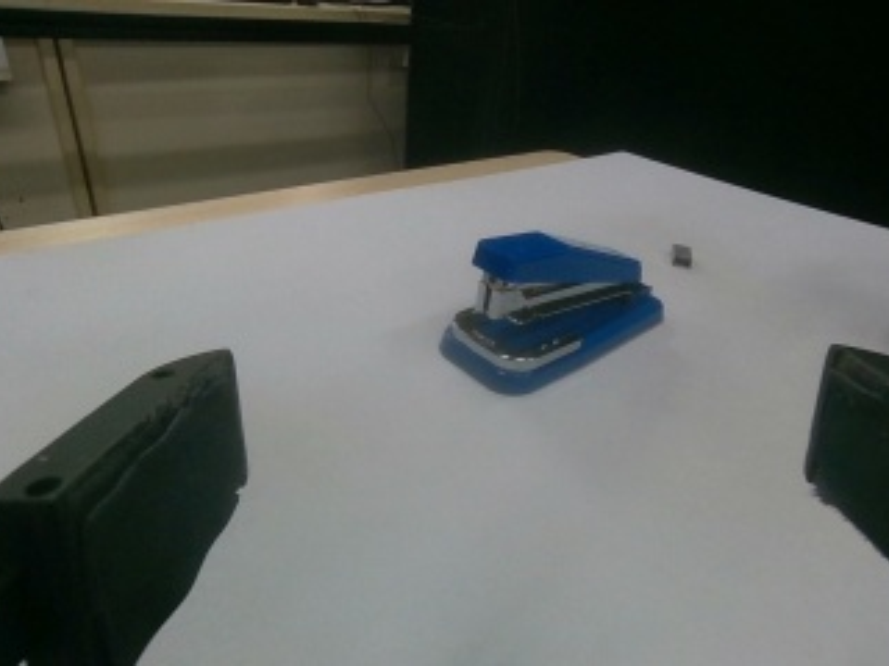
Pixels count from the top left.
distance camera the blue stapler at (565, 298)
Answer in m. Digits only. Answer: 0.305
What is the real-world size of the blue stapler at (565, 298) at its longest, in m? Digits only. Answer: 0.105
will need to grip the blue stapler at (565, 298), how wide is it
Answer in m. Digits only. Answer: 0.071
